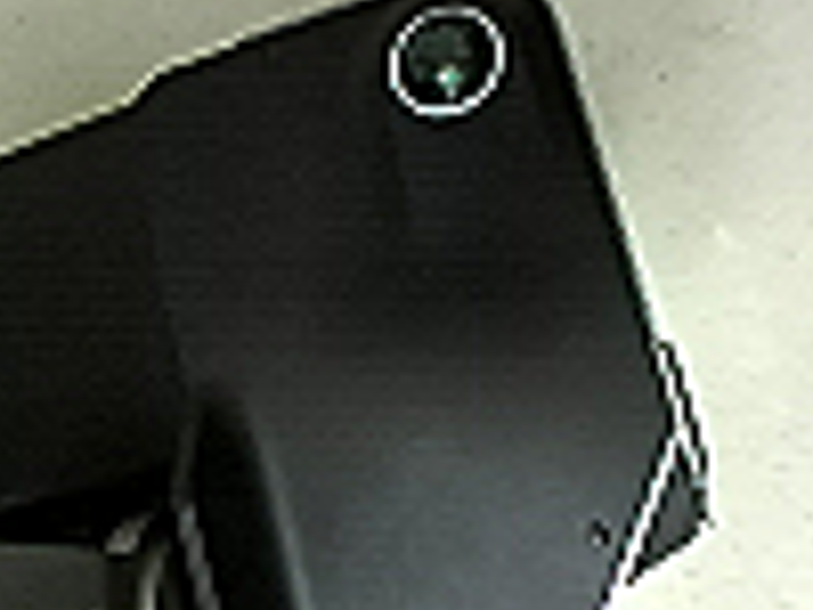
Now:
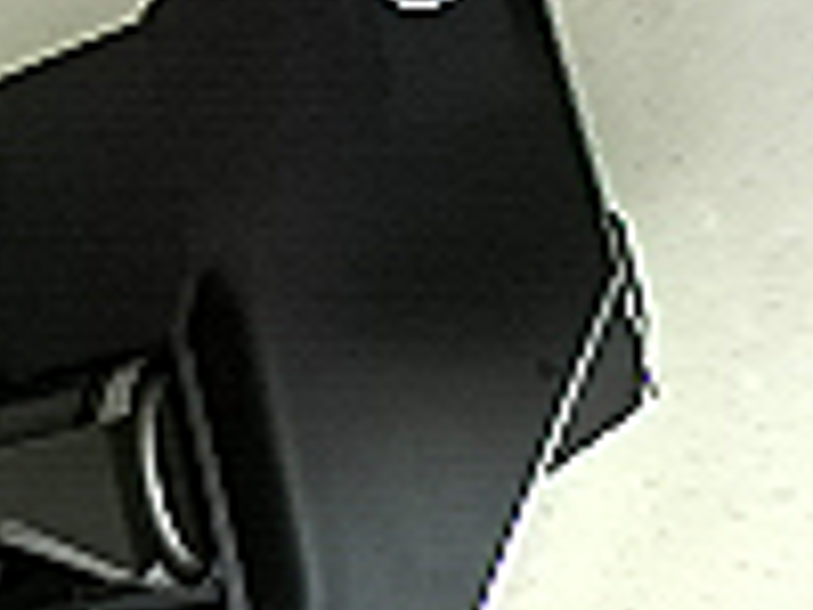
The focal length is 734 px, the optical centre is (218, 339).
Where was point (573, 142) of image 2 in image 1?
[622, 272]
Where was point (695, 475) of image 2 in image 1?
[738, 566]
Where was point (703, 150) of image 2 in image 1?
[742, 217]
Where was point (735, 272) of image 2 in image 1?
[779, 349]
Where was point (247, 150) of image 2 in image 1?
[251, 273]
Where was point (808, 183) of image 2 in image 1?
out of view
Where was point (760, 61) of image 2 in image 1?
[803, 120]
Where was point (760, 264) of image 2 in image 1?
[806, 341]
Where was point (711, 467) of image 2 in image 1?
[755, 558]
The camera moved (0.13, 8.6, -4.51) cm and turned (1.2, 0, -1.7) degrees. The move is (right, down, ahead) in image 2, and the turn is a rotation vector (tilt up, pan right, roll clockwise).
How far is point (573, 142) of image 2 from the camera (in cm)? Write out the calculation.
Match in image 1: (622, 272)
Lens distortion: small
With the camera's turn undone = (622, 272) rotated by (-1.2, 0, 1.7) degrees = (623, 299)
Parallax in y = 299 − 142 = 157 px
Pixels from centre = 299 − 339 = -40 px
Depth = (focal length × move down − pixels from centre × move ahead) / parallax = (734 × 8.6 − (-40) × (-4.51)) / 157 = (6312.4 − 180.4) / 157 = 6132 / 157 = 39.1 cm
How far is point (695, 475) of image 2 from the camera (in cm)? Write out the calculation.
Match in image 1: (738, 566)
Lens distortion: small
With the camera's turn undone = (738, 566) rotated by (-1.2, 0, 1.7) degrees = (734, 598)
Parallax in y = 598 − 475 = 123 px
Pixels from centre = 598 − 339 = 259 px
Depth = (focal length × move down − pixels from centre × move ahead) / parallax = (734 × 8.6 − 259 × (-4.51)) / 123 = (6312.4 − (-1168.09)) / 123 = 7480.49 / 123 = 60.8 cm
